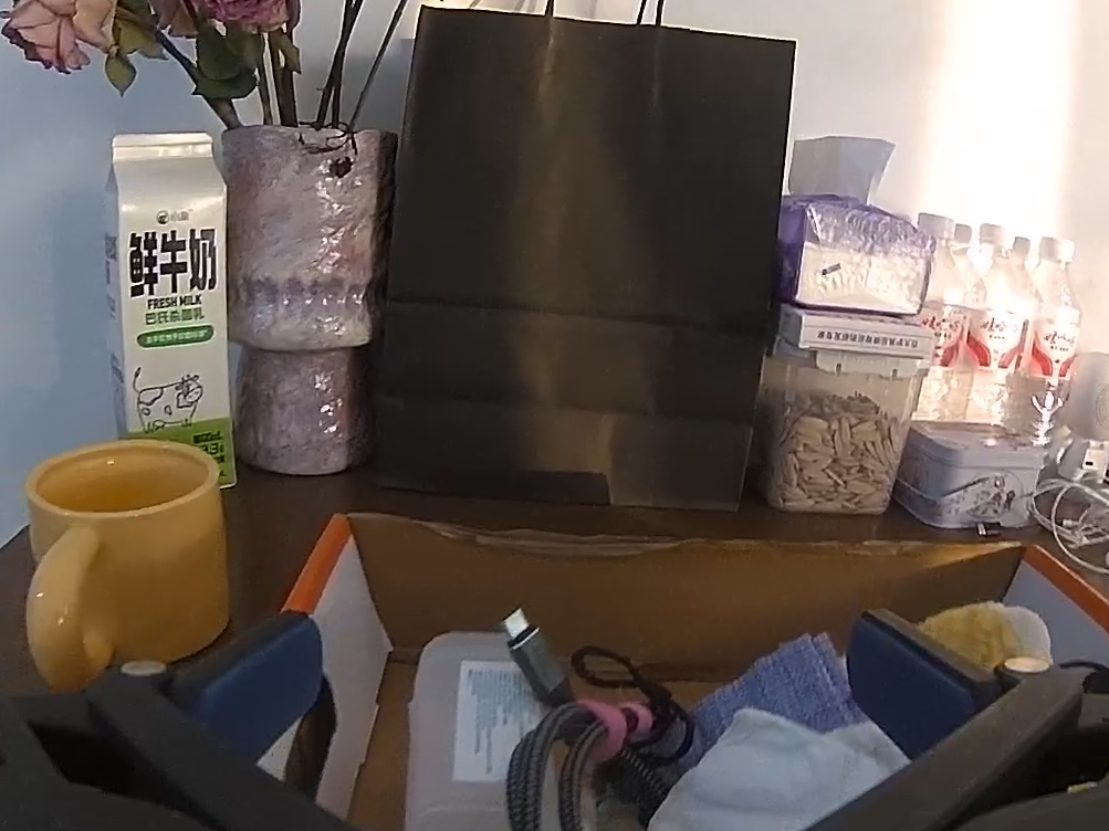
[request] For the black paper bag, is its width over 40 cm? Reply YES or NO.
[reply] NO.
[request] camera to the yellow mug distance pls
[reply] About 30.2 cm.
[request] Could you tell me how far apart the box at (385, 582) and the black paper bag at (588, 178) really are?
[reply] About 30.6 cm.
[request] The milk carton and the box at (385, 582): which of them is farther from the lens?
[reply] The milk carton.
[request] Say the depth of the black paper bag.
[reply] About 53.0 cm.
